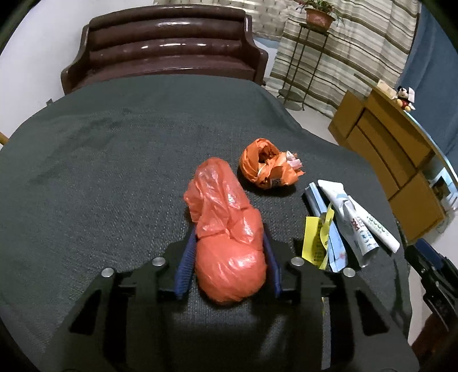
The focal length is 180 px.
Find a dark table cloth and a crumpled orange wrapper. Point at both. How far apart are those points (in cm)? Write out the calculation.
Dark table cloth: at (100, 172), depth ≈ 14.7 cm
Crumpled orange wrapper: at (266, 166), depth ≈ 14.8 cm
Difference across the image ≈ 16.5 cm
Depth difference = 14.8 - 14.7 = 0.1 cm
Total distance = sqrt(difference across the image^2 + depth difference^2) = sqrt(16.5^2 + 0.1^2) = 16.5 cm
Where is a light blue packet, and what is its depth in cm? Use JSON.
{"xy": [335, 246], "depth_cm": 13.1}
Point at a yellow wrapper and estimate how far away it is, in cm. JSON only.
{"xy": [315, 240], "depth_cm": 11.6}
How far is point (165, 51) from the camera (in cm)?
128.1
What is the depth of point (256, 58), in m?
1.292
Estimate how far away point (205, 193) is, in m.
0.108
